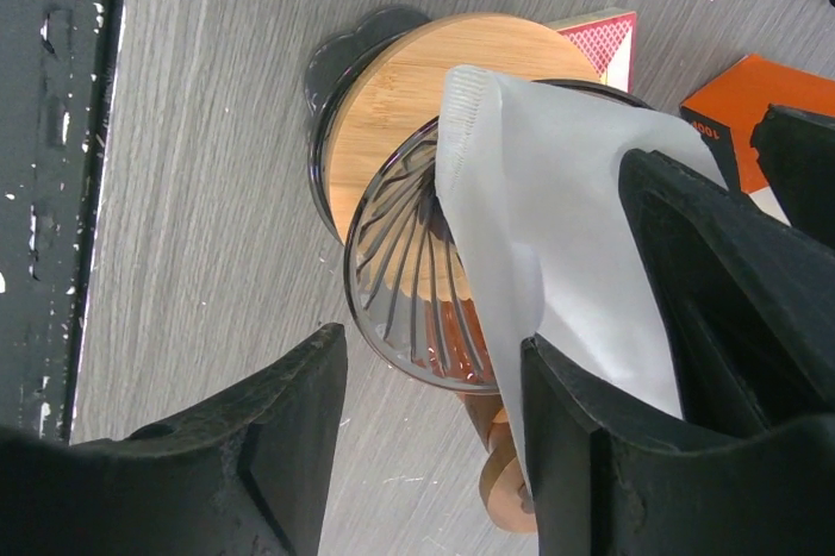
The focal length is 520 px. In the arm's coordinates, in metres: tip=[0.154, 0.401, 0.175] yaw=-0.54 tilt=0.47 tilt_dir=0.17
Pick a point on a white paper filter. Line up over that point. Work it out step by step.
White paper filter: at (535, 138)
Going straight down, the gripper lands at: (410, 307)
Error right in the picture: about 0.030 m
Error up in the picture: about 0.055 m
Picture right, in the arm's axes = (cos(yaw), sin(yaw)) = (cos(-0.54), sin(-0.54)) = (0.858, -0.514)
Picture up, in the arm's axes = (-sin(yaw), cos(yaw)) = (0.514, 0.858)
Move = error right * picture right + error up * picture up = 0.030 * (0.858, -0.514) + 0.055 * (0.514, 0.858) = (0.054, 0.032) m
New position = tip + move = (0.154, 0.401) + (0.054, 0.032) = (0.208, 0.433) m
Distance to move = sqrt(0.054^2 + 0.032^2) = 0.063 m
Already lined up (within 0.02 m)? 0.063 >= 0.02, so no
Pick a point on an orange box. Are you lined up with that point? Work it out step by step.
Orange box: at (724, 110)
Going straight down, the gripper lands at: (410, 307)
Error right in the picture: about 0.235 m
Error up in the picture: about 0.012 m
Picture right, in the arm's axes = (cos(yaw), sin(yaw)) = (cos(-0.54), sin(-0.54)) = (0.858, -0.514)
Picture up, in the arm's axes = (-sin(yaw), cos(yaw)) = (0.514, 0.858)
Move = error right * picture right + error up * picture up = 0.235 * (0.858, -0.514) + 0.012 * (0.514, 0.858) = (0.208, -0.110) m
New position = tip + move = (0.154, 0.401) + (0.208, -0.110) = (0.362, 0.291) m
Distance to move = sqrt(0.208^2 + (-0.110)^2) = 0.235 m
Lined up (within 0.02 m)? 0.235 >= 0.02, so no
